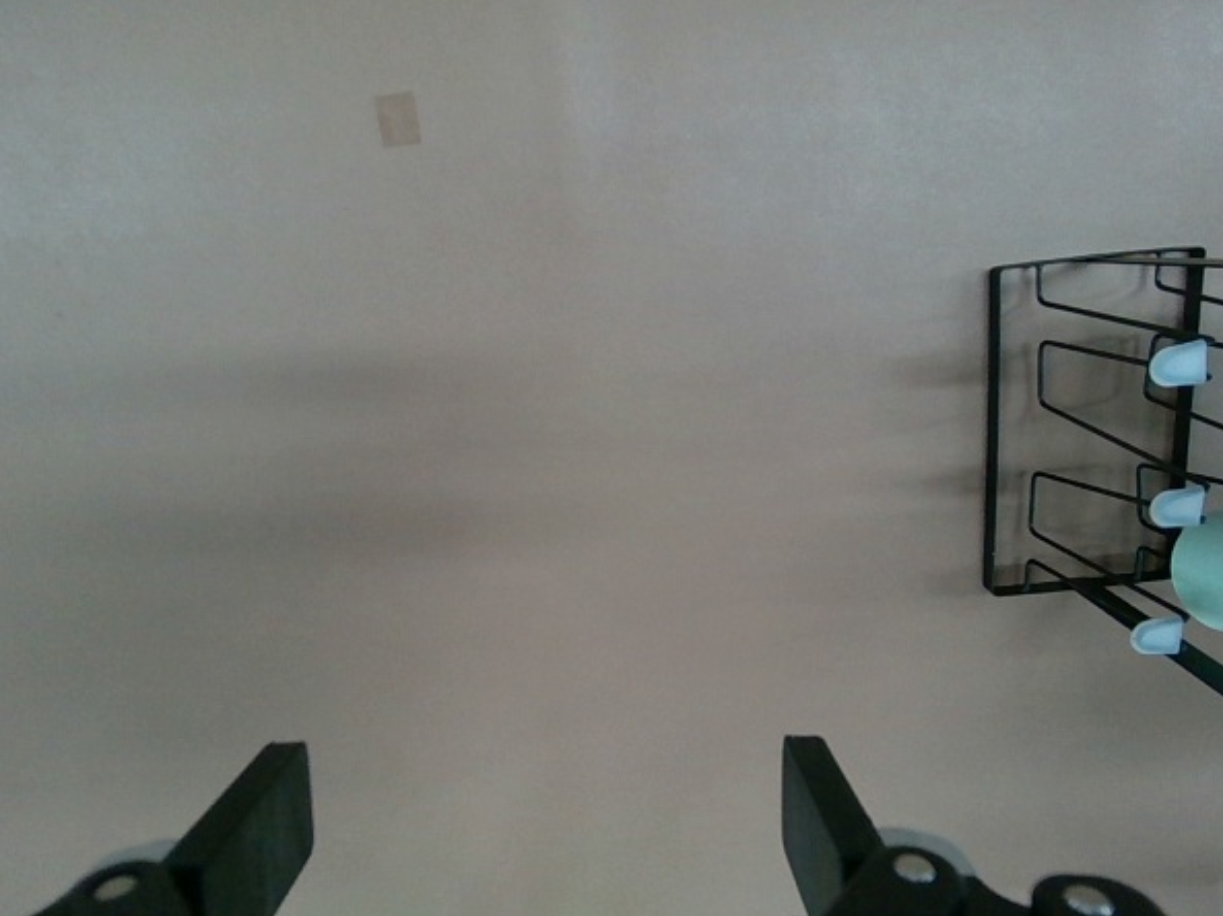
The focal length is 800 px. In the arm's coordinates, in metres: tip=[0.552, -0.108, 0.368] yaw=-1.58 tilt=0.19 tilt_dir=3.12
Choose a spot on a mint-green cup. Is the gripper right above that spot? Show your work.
Mint-green cup: at (1215, 549)
Spot straight below the gripper: (585, 392)
Error right in the picture ≈ 0.320 m
Error up in the picture ≈ -0.057 m
Picture right, in the arm's axes = (cos(yaw), sin(yaw)) = (cos(-1.58), sin(-1.58)) = (-0.009, -1.000)
Picture up, in the arm's axes = (-sin(yaw), cos(yaw)) = (1.000, -0.009)
Move = error right × picture right + error up × picture up = 0.320 × (-0.009, -1.000) + (-0.057) × (1.000, -0.009) = (-0.060, -0.319) m
Target = tip + move = (0.552, -0.108) + (-0.060, -0.319) = (0.492, -0.427) m
Length of the move = √((-0.060)² + (-0.319)²) = 0.325 m
Lined up (within 0.02 m)? 0.325 ≥ 0.02, so no
